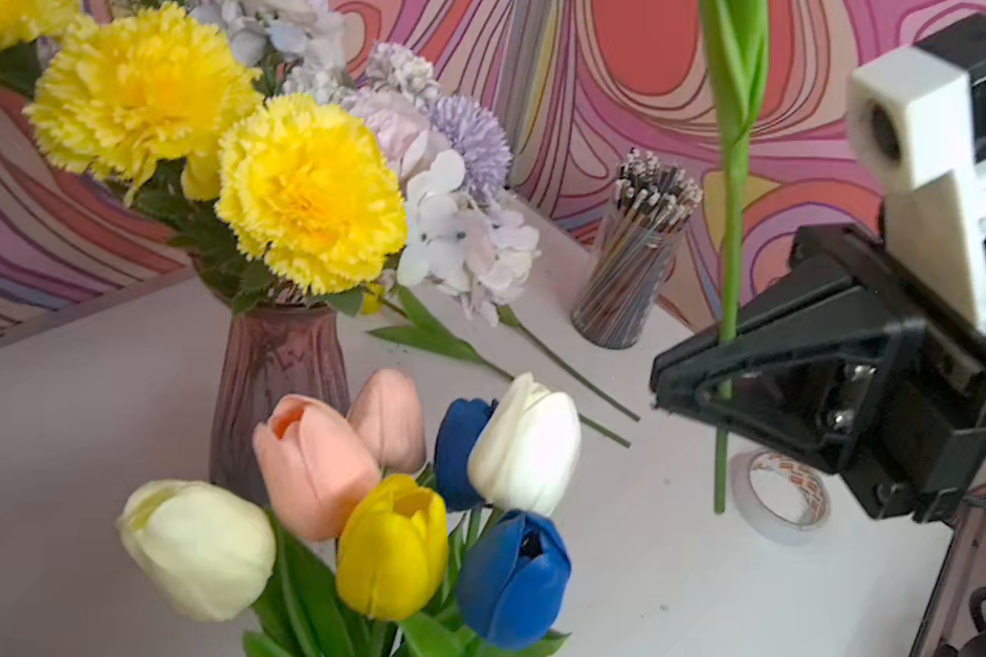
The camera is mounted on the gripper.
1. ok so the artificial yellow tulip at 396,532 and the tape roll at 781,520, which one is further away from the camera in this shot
The tape roll.
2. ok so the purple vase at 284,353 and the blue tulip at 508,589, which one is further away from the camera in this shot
The purple vase.
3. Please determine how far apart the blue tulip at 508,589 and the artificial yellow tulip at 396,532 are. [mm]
35 mm.
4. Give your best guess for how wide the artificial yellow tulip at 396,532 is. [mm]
31 mm.
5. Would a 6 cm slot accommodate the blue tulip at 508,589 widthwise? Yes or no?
Yes.
